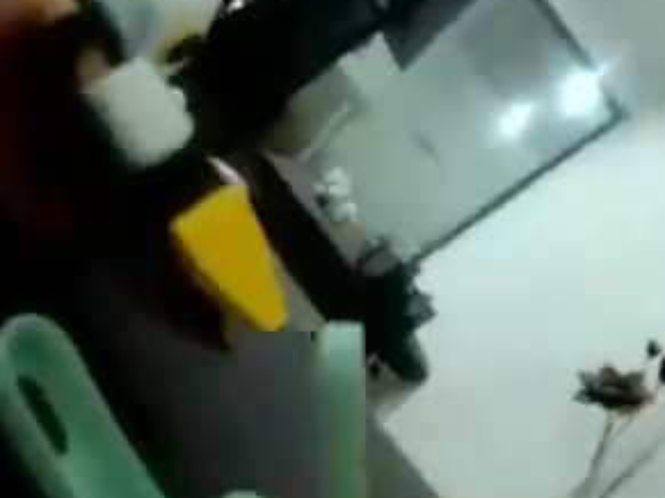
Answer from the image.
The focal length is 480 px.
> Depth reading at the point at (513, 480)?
626 millimeters
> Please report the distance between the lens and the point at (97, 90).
123 millimeters
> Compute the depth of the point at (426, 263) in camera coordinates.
2228 millimeters
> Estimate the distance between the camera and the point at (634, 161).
1484 millimeters
